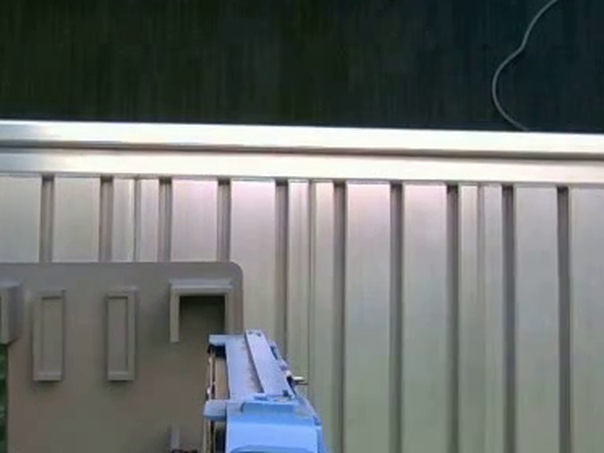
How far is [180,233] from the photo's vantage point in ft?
1.403

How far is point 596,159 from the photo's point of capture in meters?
0.480

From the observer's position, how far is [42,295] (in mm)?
396

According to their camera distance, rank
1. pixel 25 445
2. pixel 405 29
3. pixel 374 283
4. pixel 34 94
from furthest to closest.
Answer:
pixel 405 29
pixel 34 94
pixel 374 283
pixel 25 445

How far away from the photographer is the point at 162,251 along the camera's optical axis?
1.399ft

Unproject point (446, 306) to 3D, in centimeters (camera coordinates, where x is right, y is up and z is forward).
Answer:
(9.8, -5.5, 46.1)

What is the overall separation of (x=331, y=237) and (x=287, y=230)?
31 mm

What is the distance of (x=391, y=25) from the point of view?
52.50 inches

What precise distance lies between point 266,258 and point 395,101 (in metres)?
0.957

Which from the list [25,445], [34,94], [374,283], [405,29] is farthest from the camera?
[405,29]

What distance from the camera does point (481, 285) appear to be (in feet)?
1.527

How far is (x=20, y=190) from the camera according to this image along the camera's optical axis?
1.345 feet

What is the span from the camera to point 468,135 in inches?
18.26

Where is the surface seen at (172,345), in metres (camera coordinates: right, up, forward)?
(-0.085, -0.078, 0.415)

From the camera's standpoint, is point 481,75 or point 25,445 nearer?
point 25,445

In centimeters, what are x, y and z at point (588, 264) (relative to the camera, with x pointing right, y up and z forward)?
(20.0, -2.6, 47.8)

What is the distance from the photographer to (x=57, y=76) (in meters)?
1.210

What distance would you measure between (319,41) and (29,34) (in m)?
0.583

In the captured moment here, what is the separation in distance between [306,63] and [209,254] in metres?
0.938

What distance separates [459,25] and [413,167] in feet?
3.303

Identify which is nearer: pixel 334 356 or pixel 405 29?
pixel 334 356

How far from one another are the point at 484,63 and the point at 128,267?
3.710 feet

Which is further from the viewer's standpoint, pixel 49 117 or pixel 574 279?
pixel 49 117
